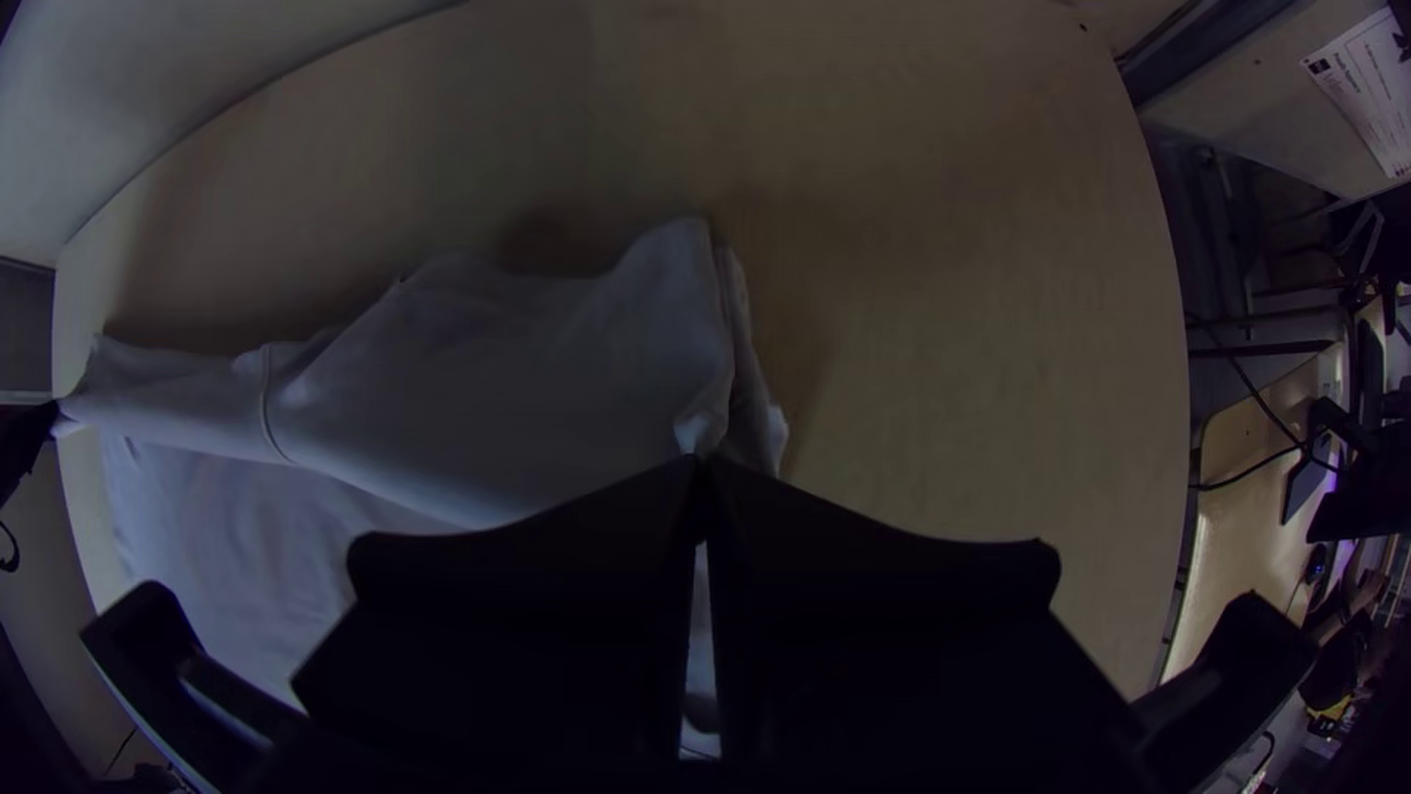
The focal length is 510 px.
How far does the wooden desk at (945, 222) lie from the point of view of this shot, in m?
Approximately 0.217m
